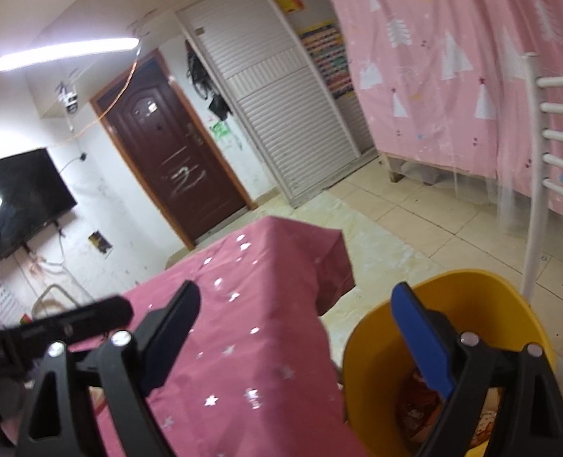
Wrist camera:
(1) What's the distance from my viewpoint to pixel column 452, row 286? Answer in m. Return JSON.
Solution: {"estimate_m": 0.27}
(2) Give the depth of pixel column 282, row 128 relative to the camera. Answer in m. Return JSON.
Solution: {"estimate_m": 1.98}
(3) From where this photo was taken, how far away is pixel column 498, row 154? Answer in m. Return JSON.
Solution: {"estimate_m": 0.74}
